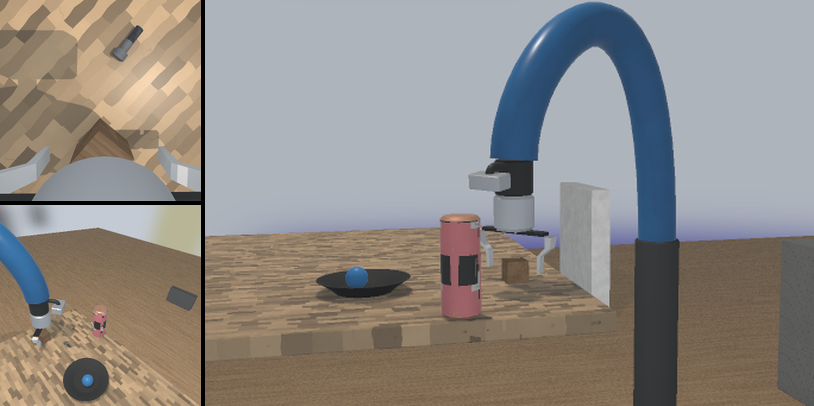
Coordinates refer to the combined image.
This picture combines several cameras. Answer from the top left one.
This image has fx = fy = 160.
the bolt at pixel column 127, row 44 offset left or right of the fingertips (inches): right 0.8
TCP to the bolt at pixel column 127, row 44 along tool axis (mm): 8
